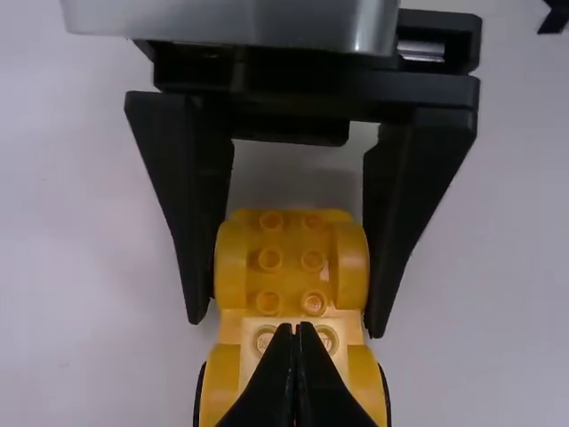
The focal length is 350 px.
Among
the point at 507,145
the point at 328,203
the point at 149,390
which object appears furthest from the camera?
the point at 507,145

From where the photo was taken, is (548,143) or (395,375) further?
(548,143)

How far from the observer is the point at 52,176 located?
16.2 centimetres

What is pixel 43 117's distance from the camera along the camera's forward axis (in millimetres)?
177

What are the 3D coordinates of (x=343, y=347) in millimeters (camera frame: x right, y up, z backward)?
(16, -42, -111)

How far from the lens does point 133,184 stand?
0.163m

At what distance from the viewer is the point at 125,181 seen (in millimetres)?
164

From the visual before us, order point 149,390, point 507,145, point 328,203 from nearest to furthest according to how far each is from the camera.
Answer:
point 149,390 < point 328,203 < point 507,145

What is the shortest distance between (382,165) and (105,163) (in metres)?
0.133

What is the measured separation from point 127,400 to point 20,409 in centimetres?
3.6

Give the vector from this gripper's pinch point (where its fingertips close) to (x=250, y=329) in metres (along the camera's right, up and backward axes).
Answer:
(-0.014, -0.002, -0.016)

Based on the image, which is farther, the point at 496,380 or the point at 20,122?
the point at 20,122

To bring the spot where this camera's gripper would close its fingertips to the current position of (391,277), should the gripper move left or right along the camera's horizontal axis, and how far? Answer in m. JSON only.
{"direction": "right", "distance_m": 0.031}

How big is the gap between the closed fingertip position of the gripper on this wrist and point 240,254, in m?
0.034

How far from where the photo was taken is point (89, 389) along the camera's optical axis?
4.90 inches

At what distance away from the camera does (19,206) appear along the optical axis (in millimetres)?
154

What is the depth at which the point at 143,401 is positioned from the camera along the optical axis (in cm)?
12.4

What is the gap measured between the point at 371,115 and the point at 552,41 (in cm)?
22.3

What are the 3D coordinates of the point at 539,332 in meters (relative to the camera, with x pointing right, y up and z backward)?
(0.105, -0.049, -0.146)

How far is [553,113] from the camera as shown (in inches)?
8.05

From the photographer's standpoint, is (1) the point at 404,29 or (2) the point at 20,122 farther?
(2) the point at 20,122

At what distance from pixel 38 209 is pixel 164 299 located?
0.074 metres

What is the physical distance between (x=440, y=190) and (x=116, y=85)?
0.179 metres

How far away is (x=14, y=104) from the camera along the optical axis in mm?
180

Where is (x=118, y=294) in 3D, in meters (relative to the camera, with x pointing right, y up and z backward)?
(-0.071, -0.031, -0.140)

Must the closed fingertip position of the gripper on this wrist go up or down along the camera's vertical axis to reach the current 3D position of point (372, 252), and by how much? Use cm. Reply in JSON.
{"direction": "up", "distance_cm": 2.2}

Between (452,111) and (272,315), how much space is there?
0.080 meters
